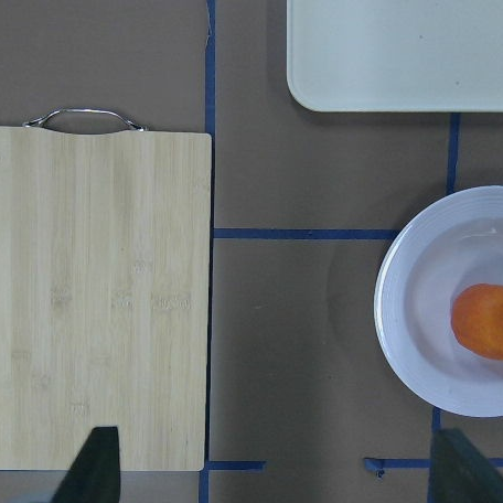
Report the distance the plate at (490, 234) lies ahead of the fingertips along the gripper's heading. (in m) 0.35 metres.
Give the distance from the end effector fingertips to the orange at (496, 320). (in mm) 376 millimetres.
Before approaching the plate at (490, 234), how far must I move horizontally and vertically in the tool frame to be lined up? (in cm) Right: 24 centimetres, up: 5 centimetres.
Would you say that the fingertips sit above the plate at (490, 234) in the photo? No.
